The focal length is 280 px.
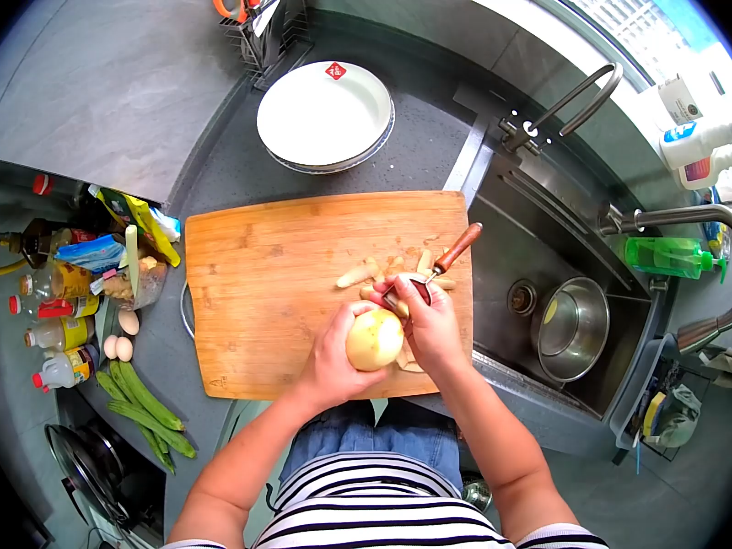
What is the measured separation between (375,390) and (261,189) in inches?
14.91

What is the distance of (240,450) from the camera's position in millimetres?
264

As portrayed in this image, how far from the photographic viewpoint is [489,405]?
0.278 meters

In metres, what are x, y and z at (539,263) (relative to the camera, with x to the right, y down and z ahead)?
(0.473, -0.033, 0.666)

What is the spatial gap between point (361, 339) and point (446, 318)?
0.098m

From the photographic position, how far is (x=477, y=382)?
0.935ft

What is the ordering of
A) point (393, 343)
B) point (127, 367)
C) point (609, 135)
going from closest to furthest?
1. point (393, 343)
2. point (609, 135)
3. point (127, 367)

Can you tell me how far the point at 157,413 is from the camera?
0.409 metres

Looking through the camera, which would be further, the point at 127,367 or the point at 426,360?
the point at 127,367

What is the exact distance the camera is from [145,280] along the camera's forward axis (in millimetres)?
355

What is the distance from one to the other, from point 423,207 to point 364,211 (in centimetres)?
9.0

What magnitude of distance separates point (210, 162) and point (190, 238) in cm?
14.4

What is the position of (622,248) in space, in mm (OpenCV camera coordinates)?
(612, -69, 458)

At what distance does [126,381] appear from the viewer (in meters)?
0.406

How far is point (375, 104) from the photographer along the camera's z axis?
39.2 cm

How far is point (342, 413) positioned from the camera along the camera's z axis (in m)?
0.574

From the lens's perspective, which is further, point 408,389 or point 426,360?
point 408,389

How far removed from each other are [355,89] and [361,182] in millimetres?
163

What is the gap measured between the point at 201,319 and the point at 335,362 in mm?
279

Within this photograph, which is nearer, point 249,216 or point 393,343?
point 393,343

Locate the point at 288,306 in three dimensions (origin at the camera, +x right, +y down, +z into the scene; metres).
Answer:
(-0.120, 0.049, 0.425)

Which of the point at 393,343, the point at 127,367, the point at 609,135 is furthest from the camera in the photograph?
the point at 127,367

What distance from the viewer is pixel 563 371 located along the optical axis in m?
0.578
